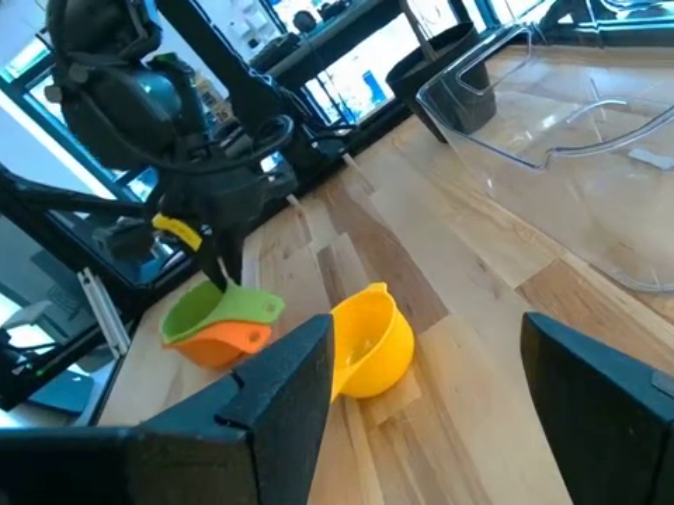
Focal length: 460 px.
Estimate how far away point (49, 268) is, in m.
1.890
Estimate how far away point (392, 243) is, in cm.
45.0
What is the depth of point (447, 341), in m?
0.309
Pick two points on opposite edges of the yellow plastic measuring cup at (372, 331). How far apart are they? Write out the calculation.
Real span ≈ 7.7 cm
Edges: (372, 284), (372, 394)
Apparent span = 394 - 284 = 110 px
